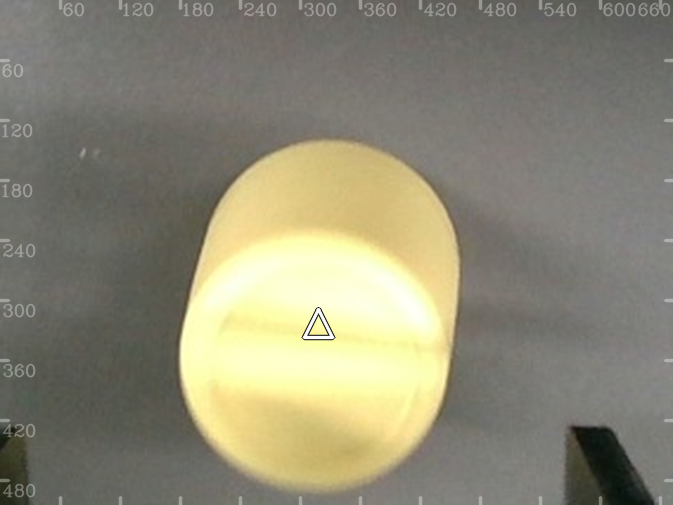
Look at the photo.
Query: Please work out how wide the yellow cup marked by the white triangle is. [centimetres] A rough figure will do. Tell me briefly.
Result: Close to 6cm.
